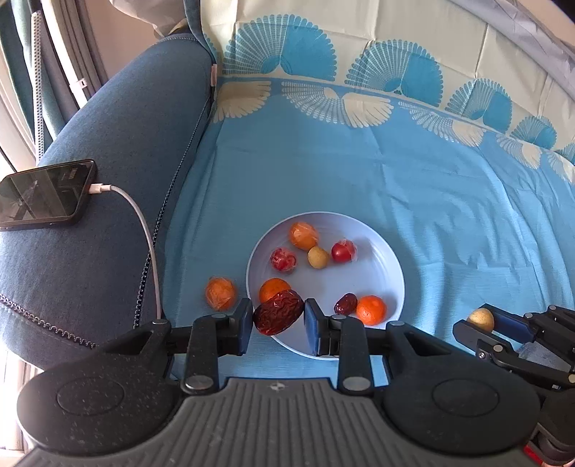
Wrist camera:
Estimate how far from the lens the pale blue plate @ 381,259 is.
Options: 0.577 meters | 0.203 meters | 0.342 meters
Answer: 0.342 meters
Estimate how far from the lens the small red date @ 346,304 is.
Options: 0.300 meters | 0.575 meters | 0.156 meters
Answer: 0.300 meters
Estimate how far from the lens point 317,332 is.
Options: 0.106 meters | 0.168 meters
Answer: 0.106 meters
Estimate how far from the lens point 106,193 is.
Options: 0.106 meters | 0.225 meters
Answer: 0.225 meters
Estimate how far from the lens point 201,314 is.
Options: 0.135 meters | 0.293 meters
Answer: 0.293 meters
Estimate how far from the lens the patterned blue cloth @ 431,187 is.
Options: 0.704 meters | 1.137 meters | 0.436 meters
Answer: 0.436 meters
